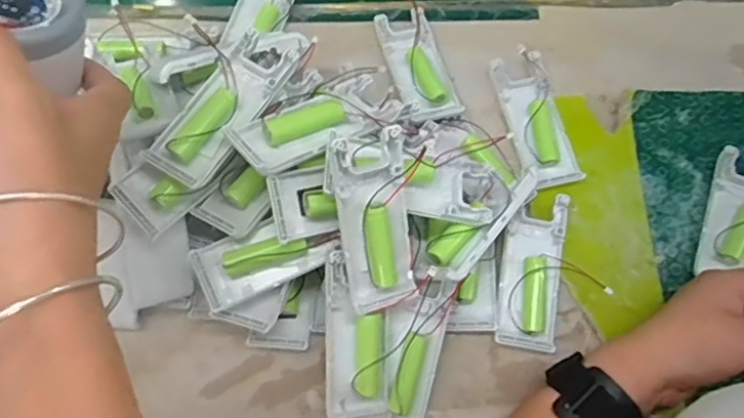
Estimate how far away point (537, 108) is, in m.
0.456
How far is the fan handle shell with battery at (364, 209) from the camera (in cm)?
35.4
